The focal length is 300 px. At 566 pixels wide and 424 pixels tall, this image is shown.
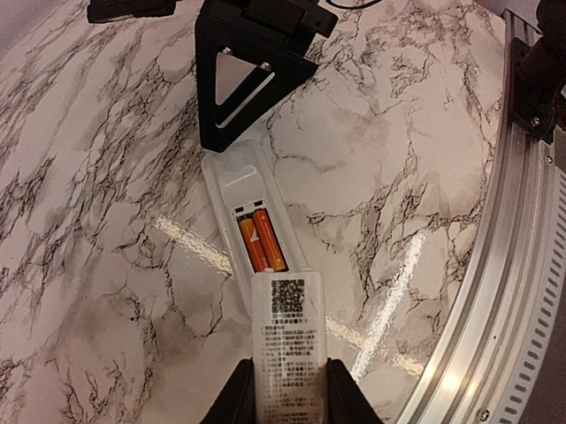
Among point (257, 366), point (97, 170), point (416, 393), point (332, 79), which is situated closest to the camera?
point (257, 366)

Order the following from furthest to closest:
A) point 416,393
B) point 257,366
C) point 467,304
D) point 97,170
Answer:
point 97,170 → point 467,304 → point 416,393 → point 257,366

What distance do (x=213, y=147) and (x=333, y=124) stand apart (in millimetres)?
117

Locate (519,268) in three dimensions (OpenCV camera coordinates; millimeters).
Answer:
(209, 46, 212)

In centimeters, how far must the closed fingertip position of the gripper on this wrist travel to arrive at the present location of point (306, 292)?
3.0

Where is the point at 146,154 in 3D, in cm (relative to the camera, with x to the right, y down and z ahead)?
(-12.3, -5.6, 23.4)

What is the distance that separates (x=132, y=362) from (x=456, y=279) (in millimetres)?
259

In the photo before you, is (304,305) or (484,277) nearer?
(304,305)

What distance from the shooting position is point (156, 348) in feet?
0.619

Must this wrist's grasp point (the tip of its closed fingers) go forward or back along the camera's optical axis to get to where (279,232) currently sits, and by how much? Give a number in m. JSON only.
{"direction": "forward", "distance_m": 0.104}

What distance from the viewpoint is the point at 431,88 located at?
0.267 metres

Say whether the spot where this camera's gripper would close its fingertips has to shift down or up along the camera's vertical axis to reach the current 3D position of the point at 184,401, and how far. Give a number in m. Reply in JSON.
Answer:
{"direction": "down", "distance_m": 0.078}

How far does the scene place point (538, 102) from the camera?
0.263 m

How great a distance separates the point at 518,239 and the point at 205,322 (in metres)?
0.278

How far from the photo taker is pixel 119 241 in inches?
8.32

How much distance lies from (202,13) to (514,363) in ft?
1.092

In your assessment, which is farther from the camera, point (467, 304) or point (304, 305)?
point (467, 304)

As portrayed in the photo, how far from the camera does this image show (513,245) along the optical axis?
21.9 cm

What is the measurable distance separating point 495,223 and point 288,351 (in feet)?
0.767

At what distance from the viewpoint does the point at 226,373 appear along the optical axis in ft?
0.610

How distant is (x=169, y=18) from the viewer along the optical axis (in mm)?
292

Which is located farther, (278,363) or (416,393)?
(416,393)

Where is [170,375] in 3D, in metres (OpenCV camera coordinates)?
(-0.085, 0.113, 0.183)

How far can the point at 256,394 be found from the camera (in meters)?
0.070

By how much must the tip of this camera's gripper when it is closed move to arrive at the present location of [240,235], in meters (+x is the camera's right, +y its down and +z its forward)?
(-0.033, -0.042, 0.104)

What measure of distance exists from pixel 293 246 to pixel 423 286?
105 mm

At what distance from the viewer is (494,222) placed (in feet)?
0.738
